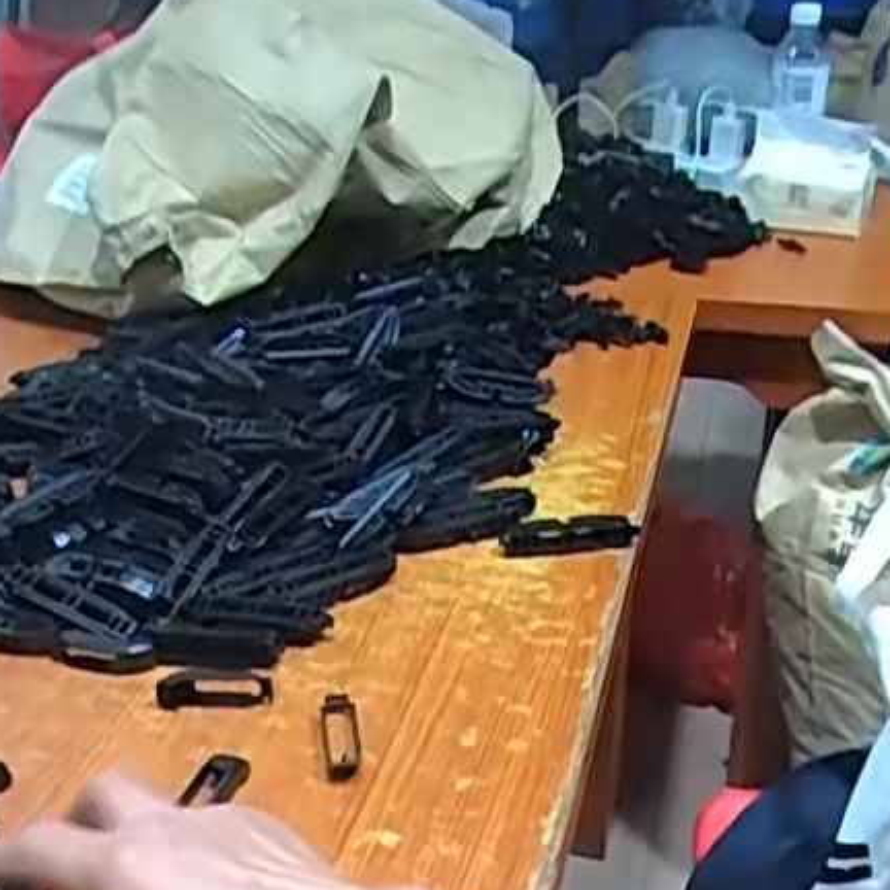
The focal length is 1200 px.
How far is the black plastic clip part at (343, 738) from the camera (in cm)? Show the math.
Edge pixels: (333, 693), (346, 782)
Physical size: about 4.2 cm
Size in the image = sqrt((346 - 333)^2 + (782 - 693)^2) = 90 px
Depth = focal length * physical size / size in the image = 1200 * 4.2 / 90 = 56.0 cm
